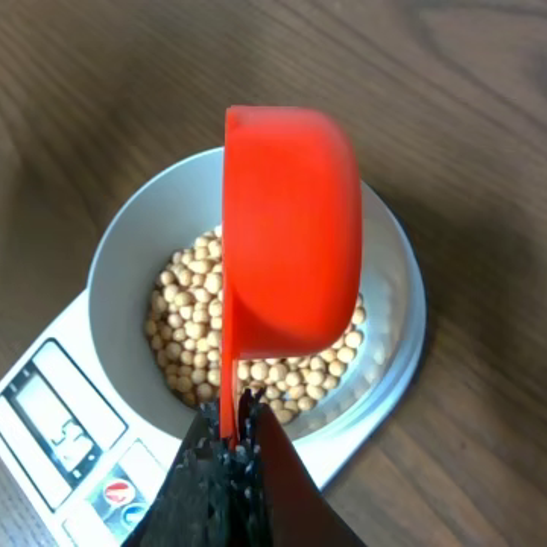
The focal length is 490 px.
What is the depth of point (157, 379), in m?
0.203
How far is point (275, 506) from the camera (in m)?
0.061
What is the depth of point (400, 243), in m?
0.219
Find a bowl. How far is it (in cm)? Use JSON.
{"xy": [169, 213], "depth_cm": 21.5}
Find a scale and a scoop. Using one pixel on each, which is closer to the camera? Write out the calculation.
Scale: pixel (88, 456), depth ≈ 23.4 cm
Scoop: pixel (290, 180), depth ≈ 9.6 cm
Compare the depths: 9.6 < 23.4
Answer: scoop
